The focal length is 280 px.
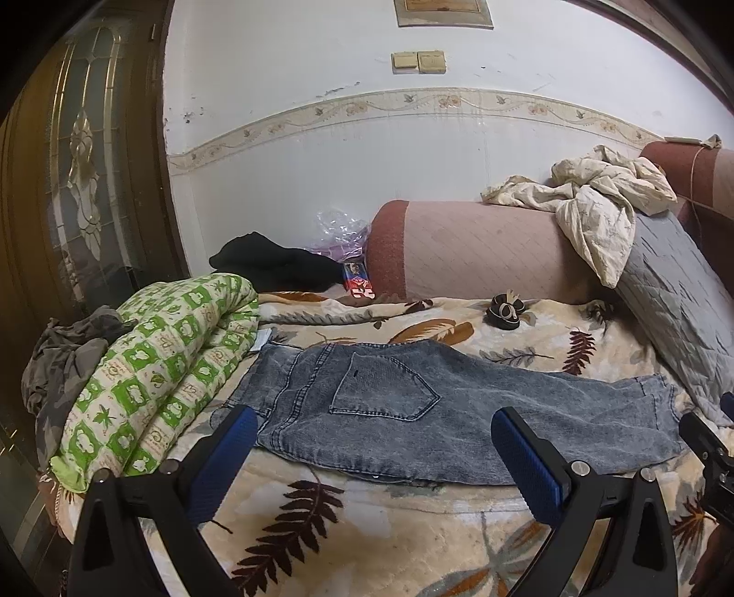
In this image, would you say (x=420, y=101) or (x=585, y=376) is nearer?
(x=585, y=376)

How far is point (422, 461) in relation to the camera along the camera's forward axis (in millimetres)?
242

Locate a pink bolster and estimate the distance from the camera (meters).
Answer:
(477,257), 0.603 meters

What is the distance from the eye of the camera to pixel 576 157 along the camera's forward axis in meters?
0.62

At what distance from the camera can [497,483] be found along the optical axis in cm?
22.0

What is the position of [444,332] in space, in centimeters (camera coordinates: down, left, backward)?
(1.6, -13.2, -49.7)

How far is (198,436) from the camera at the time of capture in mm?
309

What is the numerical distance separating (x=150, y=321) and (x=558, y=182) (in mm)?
1048

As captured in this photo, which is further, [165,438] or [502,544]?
[165,438]

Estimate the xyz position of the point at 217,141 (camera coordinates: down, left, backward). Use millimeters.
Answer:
(-728, 616, -828)

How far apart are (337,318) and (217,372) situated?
0.26m

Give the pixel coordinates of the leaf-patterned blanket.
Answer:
(390, 542)

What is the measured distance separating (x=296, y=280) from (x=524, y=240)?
0.56m

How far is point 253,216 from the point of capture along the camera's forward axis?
3.153ft

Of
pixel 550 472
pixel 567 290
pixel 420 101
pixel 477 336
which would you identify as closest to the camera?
pixel 550 472

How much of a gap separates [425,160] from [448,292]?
46.2cm

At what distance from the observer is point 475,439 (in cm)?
26.6

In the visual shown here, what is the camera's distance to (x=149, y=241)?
0.83m

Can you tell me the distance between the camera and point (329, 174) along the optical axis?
84.5cm

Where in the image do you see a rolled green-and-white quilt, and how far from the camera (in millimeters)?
(156,368), 279 millimeters
